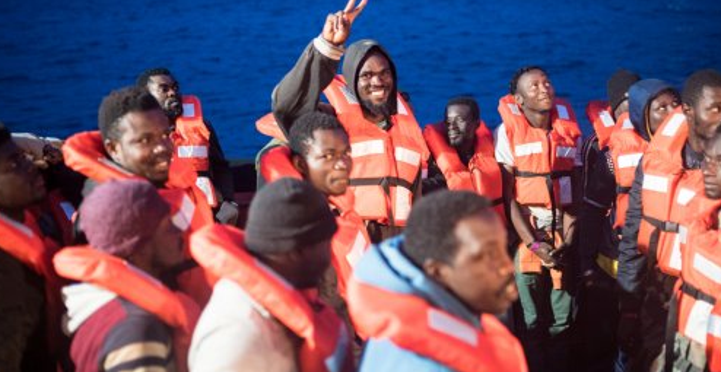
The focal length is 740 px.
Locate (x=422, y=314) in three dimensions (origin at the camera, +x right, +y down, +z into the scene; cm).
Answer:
(12, 25, 143)

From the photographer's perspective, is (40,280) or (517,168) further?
(517,168)

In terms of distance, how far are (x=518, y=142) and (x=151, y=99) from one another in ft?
6.98

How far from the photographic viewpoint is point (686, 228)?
9.24 feet

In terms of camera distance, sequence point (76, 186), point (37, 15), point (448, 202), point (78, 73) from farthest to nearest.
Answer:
1. point (37, 15)
2. point (78, 73)
3. point (76, 186)
4. point (448, 202)

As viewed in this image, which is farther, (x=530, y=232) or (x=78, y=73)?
(x=78, y=73)

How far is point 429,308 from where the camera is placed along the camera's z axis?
1.45 metres

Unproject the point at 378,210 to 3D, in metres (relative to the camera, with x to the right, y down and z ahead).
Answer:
(0.08, 0.10, 3.03)

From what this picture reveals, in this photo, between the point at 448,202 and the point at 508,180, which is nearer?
the point at 448,202

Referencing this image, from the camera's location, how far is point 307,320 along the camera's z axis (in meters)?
1.60

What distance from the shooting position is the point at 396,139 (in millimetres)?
3187

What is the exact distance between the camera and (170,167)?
263cm

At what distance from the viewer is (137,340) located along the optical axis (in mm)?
1686

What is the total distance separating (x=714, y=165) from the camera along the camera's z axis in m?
2.45

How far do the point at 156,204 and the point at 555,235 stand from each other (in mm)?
2539

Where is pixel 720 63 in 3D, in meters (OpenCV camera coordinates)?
(12.80, -4.36, 26.13)

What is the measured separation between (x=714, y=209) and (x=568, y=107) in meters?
1.84

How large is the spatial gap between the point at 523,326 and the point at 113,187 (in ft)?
8.57

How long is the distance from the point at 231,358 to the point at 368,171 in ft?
5.48

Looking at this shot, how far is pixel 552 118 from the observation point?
4.16m

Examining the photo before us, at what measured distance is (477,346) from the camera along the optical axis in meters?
1.45

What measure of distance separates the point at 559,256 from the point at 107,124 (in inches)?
94.4

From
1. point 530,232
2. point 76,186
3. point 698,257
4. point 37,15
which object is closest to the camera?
point 698,257
